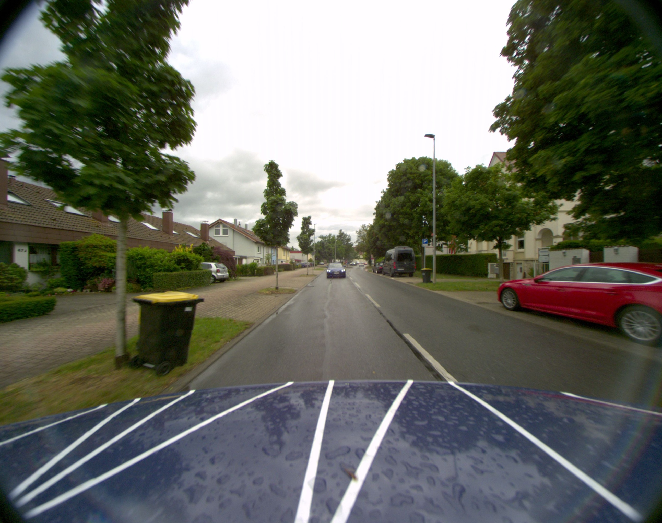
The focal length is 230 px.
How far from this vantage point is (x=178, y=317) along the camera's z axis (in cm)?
319

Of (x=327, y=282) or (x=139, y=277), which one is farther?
(x=327, y=282)

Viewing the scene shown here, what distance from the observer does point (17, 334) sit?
501cm

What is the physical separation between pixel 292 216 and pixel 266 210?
144 cm

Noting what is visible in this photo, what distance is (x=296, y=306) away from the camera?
895 centimetres

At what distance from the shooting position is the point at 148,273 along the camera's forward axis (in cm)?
1097

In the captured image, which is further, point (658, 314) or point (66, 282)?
point (66, 282)

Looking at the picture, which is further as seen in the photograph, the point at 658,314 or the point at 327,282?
the point at 327,282

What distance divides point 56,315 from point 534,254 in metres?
33.7

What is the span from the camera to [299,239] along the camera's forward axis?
25.4 metres

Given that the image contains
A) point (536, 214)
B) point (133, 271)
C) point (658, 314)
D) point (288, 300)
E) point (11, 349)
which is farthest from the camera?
point (536, 214)

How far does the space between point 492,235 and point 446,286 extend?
3.47 metres

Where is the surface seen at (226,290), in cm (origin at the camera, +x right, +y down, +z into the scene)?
(-570, 143, 1252)

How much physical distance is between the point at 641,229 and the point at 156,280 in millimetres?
16050

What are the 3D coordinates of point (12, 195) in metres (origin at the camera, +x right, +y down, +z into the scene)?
(-16.15, -3.44, 11.74)

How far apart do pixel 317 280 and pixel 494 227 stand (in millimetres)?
13790

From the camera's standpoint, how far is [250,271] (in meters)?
26.3

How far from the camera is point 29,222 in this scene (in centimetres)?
1048

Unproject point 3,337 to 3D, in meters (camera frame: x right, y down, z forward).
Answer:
(-6.75, 1.52, 4.77)

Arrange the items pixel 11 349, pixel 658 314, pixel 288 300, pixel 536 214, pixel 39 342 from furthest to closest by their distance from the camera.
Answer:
1. pixel 536 214
2. pixel 288 300
3. pixel 39 342
4. pixel 11 349
5. pixel 658 314

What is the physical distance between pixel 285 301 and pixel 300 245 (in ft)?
53.3

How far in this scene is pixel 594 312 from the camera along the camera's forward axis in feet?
14.8

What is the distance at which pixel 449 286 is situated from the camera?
13229 mm
